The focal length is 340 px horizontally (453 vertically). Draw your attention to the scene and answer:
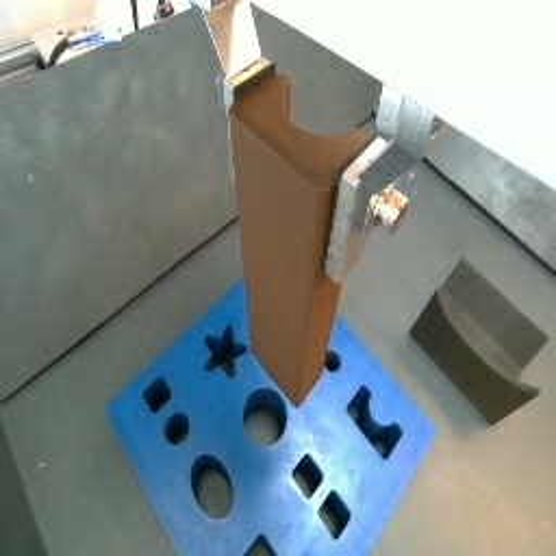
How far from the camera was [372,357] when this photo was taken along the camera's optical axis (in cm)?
35.2

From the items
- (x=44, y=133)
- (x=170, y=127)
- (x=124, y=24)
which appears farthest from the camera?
(x=124, y=24)

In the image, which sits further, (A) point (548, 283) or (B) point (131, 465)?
(A) point (548, 283)

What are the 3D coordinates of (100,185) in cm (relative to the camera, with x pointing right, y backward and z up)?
(-19.0, -37.7, 7.9)

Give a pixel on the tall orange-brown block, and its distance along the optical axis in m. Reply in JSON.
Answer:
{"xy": [287, 250], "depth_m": 0.142}

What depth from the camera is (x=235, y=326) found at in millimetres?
356

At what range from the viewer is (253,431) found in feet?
1.164

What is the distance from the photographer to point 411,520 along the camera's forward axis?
33.2 cm

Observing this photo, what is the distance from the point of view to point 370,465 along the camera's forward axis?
0.306m

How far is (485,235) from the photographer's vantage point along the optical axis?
1.675 feet

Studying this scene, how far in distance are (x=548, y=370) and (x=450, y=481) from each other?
0.184 m

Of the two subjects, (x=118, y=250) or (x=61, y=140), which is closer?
(x=61, y=140)

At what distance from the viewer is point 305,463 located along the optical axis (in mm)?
323

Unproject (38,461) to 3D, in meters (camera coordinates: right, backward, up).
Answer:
(-0.229, -0.330, -0.133)

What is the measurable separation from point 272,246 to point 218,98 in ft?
1.139

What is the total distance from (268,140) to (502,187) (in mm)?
526

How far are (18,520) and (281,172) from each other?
0.340m

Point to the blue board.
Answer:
(272,446)

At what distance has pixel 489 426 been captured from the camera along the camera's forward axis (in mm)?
379
